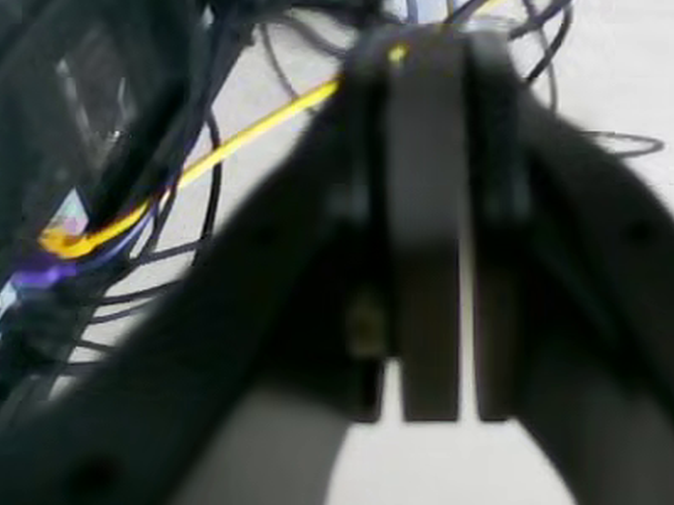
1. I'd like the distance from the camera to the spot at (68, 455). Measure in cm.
6.5cm.
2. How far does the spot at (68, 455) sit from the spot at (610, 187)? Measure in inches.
2.1in.
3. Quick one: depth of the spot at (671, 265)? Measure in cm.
7.7cm.
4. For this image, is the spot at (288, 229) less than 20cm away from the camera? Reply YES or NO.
YES.
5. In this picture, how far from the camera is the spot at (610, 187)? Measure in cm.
8.8cm.
